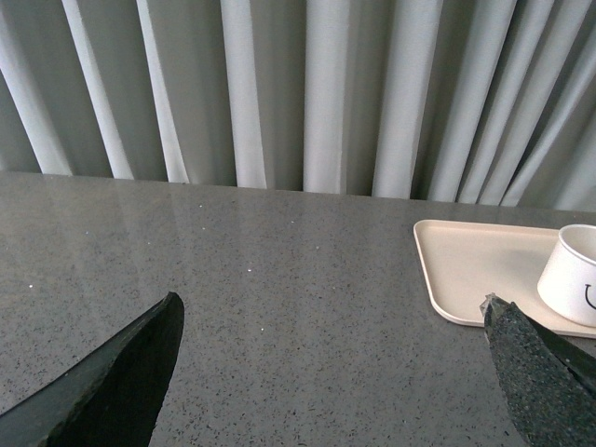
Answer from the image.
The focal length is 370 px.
Report the depth value at point [53, 55]. In m, please. A rough figure will do. 0.65 m.
what depth is point [359, 131] at
In m, please. A rough figure will do. 0.66 m.
Tell me the distance from the camera to point [22, 57]. In m, please. A rough figure will do. 0.63 m.
Identify the one closer to the camera: point [174, 308] or point [363, 129]. Point [174, 308].
what depth is point [255, 177] at
In m, please. A rough figure will do. 0.70 m.
